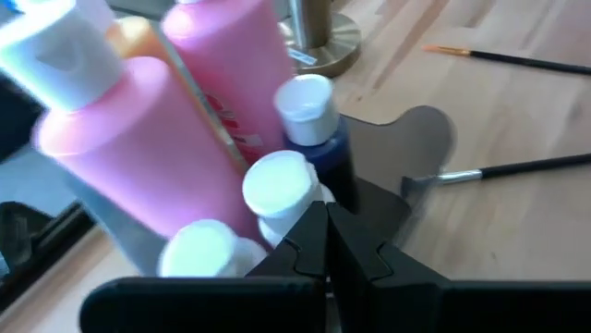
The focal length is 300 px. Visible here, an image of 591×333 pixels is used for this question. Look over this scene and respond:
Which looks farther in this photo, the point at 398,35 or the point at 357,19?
the point at 357,19

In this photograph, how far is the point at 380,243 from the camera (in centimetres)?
7.3

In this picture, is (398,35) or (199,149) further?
(398,35)

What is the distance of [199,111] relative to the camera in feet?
0.394

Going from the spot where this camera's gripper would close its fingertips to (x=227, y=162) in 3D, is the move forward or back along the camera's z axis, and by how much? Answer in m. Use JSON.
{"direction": "forward", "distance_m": 0.024}

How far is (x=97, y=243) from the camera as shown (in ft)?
0.817

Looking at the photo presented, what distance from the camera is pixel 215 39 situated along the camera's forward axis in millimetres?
118

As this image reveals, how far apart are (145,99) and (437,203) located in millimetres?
177

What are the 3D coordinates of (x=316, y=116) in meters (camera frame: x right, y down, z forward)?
(0.008, -0.022, 0.126)

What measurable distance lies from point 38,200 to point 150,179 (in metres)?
2.152

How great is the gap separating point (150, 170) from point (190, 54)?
53 millimetres

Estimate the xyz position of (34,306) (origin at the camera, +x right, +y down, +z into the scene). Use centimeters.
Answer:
(-20.2, 10.6, 22.7)

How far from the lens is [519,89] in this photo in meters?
0.230

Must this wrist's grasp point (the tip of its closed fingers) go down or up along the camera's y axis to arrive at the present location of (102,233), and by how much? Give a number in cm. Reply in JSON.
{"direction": "down", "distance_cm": 3.6}

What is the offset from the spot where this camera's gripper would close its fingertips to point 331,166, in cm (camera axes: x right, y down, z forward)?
(0.7, -2.0, 3.5)

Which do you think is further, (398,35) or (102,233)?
(398,35)

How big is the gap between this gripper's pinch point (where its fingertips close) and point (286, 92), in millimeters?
62

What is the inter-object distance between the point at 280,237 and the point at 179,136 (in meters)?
0.050

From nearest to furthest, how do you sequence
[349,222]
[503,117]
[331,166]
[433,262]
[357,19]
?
[349,222], [331,166], [433,262], [503,117], [357,19]

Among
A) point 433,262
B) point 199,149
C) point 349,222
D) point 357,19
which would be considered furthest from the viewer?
point 357,19

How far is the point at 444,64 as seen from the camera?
268mm

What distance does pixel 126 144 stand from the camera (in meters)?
0.093

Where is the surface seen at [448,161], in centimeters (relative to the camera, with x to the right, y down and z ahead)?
(10.6, -0.5, 20.9)

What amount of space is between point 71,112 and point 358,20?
1.096 ft

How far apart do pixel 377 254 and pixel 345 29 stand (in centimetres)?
29.1

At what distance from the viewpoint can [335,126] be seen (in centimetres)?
13.8

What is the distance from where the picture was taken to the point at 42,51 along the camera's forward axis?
78 millimetres
